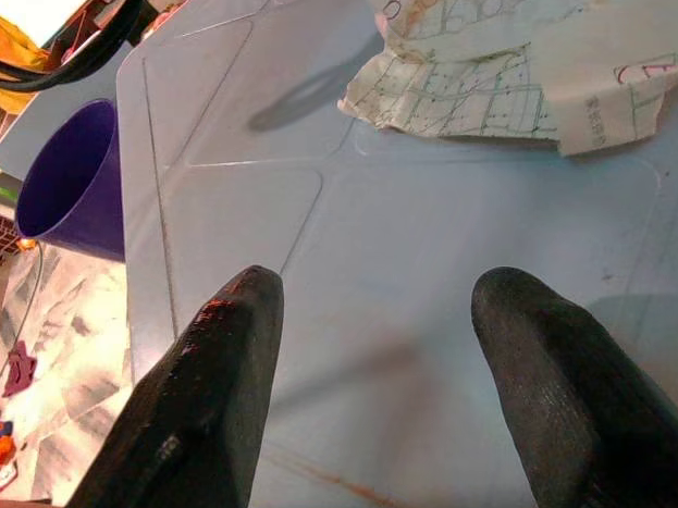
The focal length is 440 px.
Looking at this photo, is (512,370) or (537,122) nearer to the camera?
(512,370)

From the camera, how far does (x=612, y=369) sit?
0.063m

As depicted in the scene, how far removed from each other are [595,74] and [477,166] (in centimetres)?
4.3

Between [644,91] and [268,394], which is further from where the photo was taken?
[644,91]

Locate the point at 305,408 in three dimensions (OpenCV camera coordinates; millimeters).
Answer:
(-11, 48, 137)

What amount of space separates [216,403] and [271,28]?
27.2cm

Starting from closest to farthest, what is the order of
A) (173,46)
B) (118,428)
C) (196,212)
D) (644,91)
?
1. (118,428)
2. (644,91)
3. (196,212)
4. (173,46)

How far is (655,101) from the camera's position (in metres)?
0.117

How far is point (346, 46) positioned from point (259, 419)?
200mm

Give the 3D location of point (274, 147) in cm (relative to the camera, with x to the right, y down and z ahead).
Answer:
(-3.2, -5.2, 21.6)

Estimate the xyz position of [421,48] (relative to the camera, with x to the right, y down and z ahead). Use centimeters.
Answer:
(3.4, -8.4, 18.0)

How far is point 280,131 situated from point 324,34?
6.9 cm

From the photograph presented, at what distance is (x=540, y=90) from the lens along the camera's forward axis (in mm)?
140

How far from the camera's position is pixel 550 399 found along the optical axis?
6.8 cm

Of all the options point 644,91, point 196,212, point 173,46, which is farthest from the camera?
point 173,46

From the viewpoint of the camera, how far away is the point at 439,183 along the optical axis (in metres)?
0.158

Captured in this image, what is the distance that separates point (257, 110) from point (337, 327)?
5.92 inches

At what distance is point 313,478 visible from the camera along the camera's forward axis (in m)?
0.125

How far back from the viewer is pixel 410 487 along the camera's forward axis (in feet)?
0.359

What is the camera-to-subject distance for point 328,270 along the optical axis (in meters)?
0.166

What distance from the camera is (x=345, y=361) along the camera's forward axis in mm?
138

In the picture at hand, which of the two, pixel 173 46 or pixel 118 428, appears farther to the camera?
pixel 173 46

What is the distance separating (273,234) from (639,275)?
13.4 centimetres
